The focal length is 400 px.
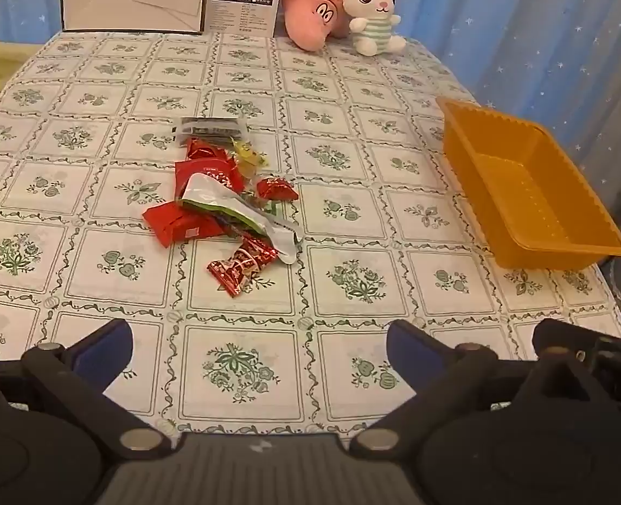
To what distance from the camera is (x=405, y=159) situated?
0.501 metres

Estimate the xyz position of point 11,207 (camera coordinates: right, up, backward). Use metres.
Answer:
(-0.287, 0.040, -0.313)

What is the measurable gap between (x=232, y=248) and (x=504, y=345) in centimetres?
26.9

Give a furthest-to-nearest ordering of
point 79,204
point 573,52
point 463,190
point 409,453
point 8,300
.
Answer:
point 573,52 > point 463,190 > point 79,204 > point 8,300 > point 409,453

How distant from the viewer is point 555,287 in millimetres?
412

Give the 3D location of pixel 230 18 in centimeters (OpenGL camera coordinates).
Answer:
(-13.7, 42.7, -64.4)

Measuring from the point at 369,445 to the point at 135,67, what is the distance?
60.7cm

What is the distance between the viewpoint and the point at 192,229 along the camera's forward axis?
33.5 centimetres

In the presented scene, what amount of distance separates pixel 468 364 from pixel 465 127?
1.716 ft

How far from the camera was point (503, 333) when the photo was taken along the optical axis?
355 mm

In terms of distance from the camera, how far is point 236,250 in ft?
1.092

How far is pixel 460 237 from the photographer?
0.429 metres

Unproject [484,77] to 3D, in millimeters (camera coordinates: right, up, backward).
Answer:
(500, 470, -984)

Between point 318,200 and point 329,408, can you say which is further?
point 318,200

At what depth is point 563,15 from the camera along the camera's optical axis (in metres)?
0.763

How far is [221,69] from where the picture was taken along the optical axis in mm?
555

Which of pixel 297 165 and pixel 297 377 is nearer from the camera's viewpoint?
pixel 297 377

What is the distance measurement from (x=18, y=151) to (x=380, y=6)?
0.642m

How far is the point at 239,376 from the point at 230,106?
14.07 inches

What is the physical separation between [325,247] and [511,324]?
0.667 feet

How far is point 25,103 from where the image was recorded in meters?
0.413

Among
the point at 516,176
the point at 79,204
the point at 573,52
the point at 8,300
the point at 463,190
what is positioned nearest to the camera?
the point at 8,300

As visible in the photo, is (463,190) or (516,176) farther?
(516,176)
